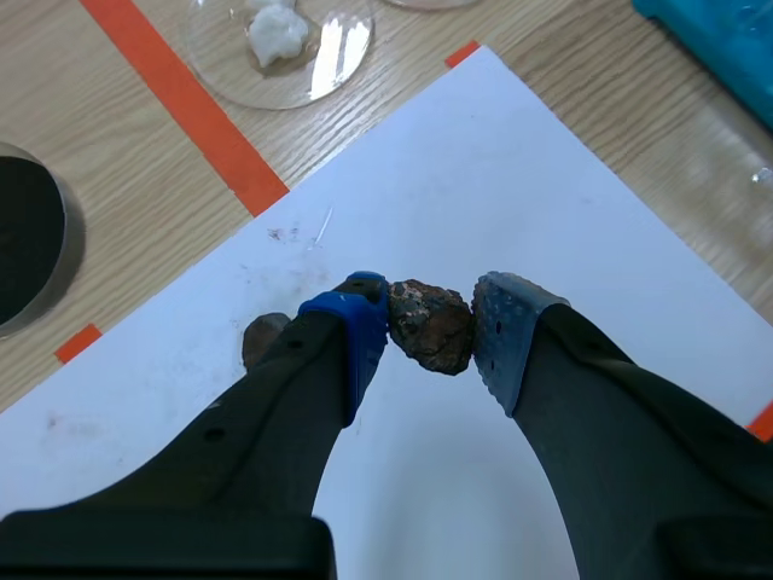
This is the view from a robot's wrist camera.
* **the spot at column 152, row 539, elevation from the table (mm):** 146
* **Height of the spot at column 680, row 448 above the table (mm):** 126
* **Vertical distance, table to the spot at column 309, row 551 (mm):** 147
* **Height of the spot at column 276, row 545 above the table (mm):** 147
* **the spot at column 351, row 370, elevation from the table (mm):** 83
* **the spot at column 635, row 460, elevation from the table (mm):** 116
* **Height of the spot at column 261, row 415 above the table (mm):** 119
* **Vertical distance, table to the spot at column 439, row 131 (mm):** 0
